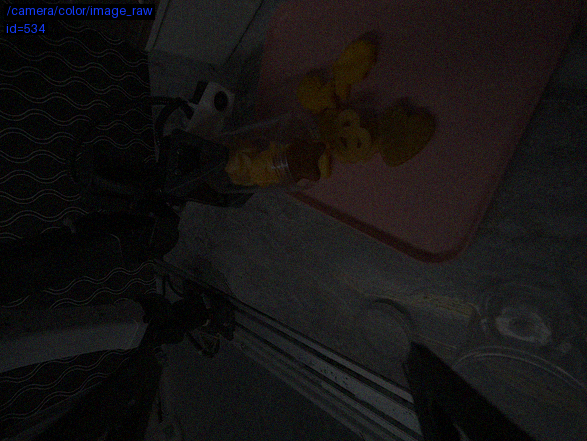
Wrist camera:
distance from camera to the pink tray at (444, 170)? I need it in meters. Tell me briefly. Roughly 0.239 metres from the viewpoint.
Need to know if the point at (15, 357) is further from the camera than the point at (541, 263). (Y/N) Y
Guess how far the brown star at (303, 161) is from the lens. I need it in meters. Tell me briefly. 0.230 metres or so.
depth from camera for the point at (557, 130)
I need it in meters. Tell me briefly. Roughly 0.192 metres from the viewpoint.
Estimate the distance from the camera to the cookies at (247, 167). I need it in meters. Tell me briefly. Its depth is about 0.247 metres.
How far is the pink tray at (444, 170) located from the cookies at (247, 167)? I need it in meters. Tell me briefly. I get 0.184 metres.
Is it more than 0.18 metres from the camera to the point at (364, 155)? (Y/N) Y
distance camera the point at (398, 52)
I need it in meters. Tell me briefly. About 0.252 metres from the camera.
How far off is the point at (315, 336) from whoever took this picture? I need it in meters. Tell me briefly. 0.372 metres from the camera.
